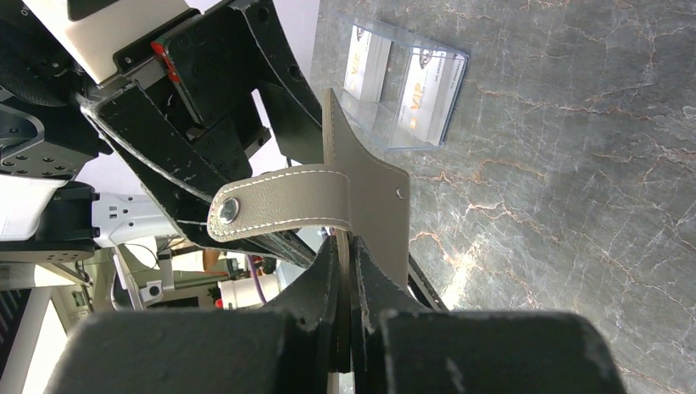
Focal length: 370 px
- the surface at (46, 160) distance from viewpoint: 0.25 m
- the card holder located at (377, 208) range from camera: 0.16 m
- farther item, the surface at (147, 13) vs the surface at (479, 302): The surface at (479, 302)
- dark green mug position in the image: Dark green mug not visible
